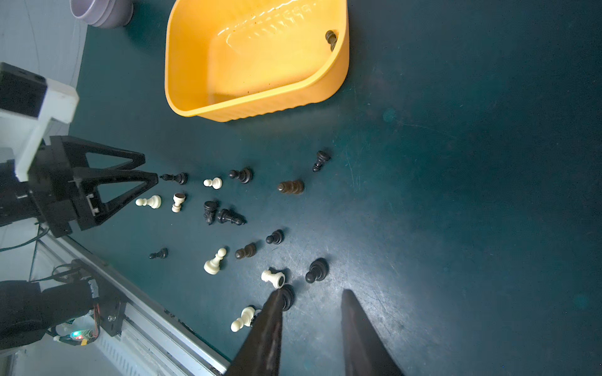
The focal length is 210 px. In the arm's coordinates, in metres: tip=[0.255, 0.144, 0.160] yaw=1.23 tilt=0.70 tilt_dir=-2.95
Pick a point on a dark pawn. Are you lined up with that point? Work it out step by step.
Dark pawn: at (318, 268)
Where the gripper would land if lowered straight down: (360, 250)
Offset right in the image ≈ -0.046 m
Offset up in the image ≈ -0.020 m
Image right, in the arm's axes = (cos(yaw), sin(yaw)) = (cos(1.23), sin(1.23)) = (0.334, 0.942)
Image up, in the arm's axes = (-sin(yaw), cos(yaw)) = (-0.942, 0.334)
Move = offset right × image right + offset up × image up = -0.046 × (0.334, 0.942) + (-0.020) × (-0.942, 0.334) = (0.003, -0.050) m
Goal = tip + move = (0.255, 0.144) + (0.003, -0.050) = (0.258, 0.094) m
Length of the move = √(0.003² + (-0.050)²) = 0.050 m
Lined up (within 0.02 m)? 0.050 ≥ 0.02, so no
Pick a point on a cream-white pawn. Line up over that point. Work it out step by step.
Cream-white pawn: at (243, 321)
Where the gripper would land if lowered straight down: (360, 250)
Offset right in the image ≈ -0.144 m
Offset up in the image ≈ -0.090 m
Image right, in the arm's axes = (cos(yaw), sin(yaw)) = (cos(1.23), sin(1.23)) = (0.334, 0.942)
Image up, in the arm's axes = (-sin(yaw), cos(yaw)) = (-0.942, 0.334)
Move = offset right × image right + offset up × image up = -0.144 × (0.334, 0.942) + (-0.090) × (-0.942, 0.334) = (0.037, -0.166) m
Goal = tip + move = (0.255, 0.144) + (0.037, -0.166) = (0.292, -0.022) m
Length of the move = √(0.037² + (-0.166)²) = 0.170 m
Lined up to begin with (within 0.02 m)? 0.170 ≥ 0.02, so no
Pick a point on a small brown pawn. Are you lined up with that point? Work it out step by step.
Small brown pawn: at (287, 187)
Where the gripper would land if lowered straight down: (360, 250)
Offset right in the image ≈ -0.074 m
Offset up in the image ≈ 0.065 m
Image right, in the arm's axes = (cos(yaw), sin(yaw)) = (cos(1.23), sin(1.23)) = (0.334, 0.942)
Image up, in the arm's axes = (-sin(yaw), cos(yaw)) = (-0.942, 0.334)
Move = offset right × image right + offset up × image up = -0.074 × (0.334, 0.942) + 0.065 × (-0.942, 0.334) = (-0.086, -0.048) m
Goal = tip + move = (0.255, 0.144) + (-0.086, -0.048) = (0.169, 0.096) m
Length of the move = √((-0.086)² + (-0.048)²) = 0.098 m
Lined up (within 0.02 m)? 0.098 ≥ 0.02, so no
